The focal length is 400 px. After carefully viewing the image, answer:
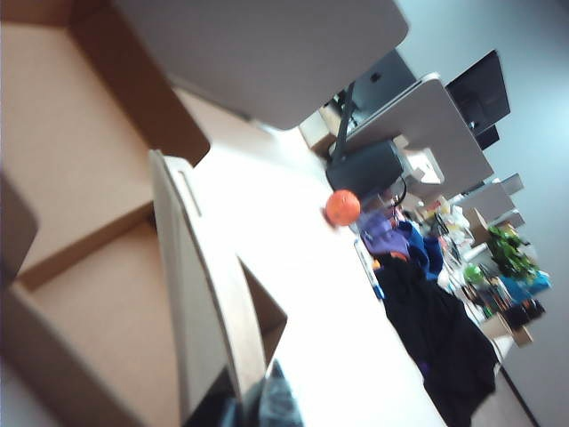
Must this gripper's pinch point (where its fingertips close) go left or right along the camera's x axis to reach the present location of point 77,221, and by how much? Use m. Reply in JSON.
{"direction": "left", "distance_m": 0.155}

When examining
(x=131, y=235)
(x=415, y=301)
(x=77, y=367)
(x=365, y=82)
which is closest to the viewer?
(x=77, y=367)

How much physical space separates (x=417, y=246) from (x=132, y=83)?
782 mm

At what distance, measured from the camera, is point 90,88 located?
397 mm

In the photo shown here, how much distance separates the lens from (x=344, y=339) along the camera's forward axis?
0.660 m

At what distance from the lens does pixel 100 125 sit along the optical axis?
1.263 feet

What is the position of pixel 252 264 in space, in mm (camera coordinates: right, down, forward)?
(-55, 71, 571)

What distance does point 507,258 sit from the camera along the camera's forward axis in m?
2.014

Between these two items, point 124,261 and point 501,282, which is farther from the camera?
point 501,282

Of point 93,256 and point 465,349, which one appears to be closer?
point 93,256

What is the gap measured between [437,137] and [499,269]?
1091 mm

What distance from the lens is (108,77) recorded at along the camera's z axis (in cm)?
42.2

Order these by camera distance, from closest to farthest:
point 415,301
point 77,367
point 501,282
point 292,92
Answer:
point 77,367
point 292,92
point 415,301
point 501,282

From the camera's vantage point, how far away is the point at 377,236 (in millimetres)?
1016

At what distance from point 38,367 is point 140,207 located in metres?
0.158

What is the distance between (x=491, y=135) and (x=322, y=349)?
153.5 centimetres

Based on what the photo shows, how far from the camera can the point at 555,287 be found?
3.276 metres

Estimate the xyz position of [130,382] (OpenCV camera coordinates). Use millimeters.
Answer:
(-128, 133, 321)

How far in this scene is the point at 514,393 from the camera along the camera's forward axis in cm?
342.5

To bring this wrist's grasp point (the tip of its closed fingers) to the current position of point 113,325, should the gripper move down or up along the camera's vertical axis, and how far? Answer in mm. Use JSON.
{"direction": "down", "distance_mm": 54}

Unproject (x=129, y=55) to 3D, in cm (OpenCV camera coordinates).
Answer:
(-16.9, -16.5, 42.1)

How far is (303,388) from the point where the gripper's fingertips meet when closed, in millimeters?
451

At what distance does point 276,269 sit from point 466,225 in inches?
61.54

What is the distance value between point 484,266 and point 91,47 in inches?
81.70

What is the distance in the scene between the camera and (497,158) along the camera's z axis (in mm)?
3441

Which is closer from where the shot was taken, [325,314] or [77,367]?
[77,367]

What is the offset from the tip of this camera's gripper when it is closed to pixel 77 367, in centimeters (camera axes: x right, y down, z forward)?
(-11.9, 5.4, 14.7)
